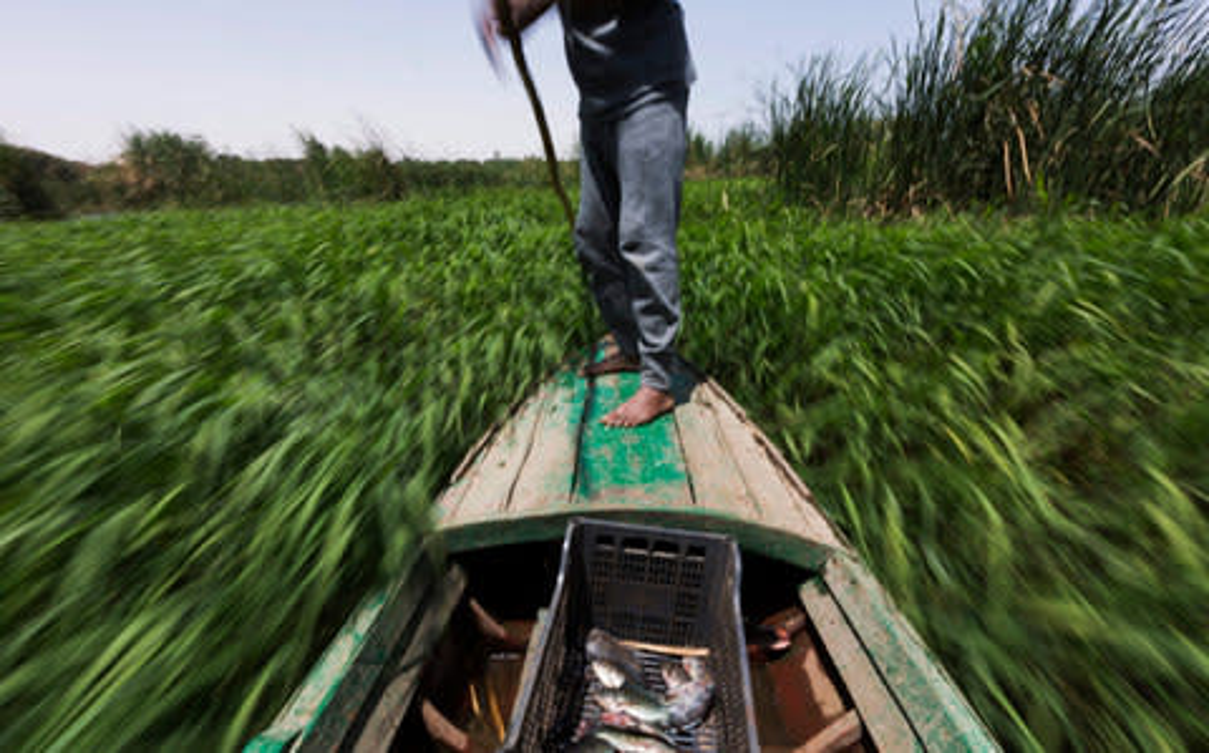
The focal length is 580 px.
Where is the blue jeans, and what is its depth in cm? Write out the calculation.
Location: (635, 227)
Edge pixels: (630, 109), (643, 384)
Size in the image = √((643 - 630)² + (384 - 109)²) = 275 px
Actual size ≈ 87.1 cm
Depth = focal length × actual size / size in the image = 580 × 87.1 / 275 = 183.7 cm
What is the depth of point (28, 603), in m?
0.980
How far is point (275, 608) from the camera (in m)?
1.083
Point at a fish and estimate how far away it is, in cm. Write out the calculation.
Location: (635, 703)
Edge pixels: (598, 693), (668, 713)
Size in the image = √((668 - 598)² + (713 - 693)²) = 73 px
Actual size ≈ 15.3 cm
Depth = focal length × actual size / size in the image = 580 × 15.3 / 73 = 121.6 cm
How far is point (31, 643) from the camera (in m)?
0.940
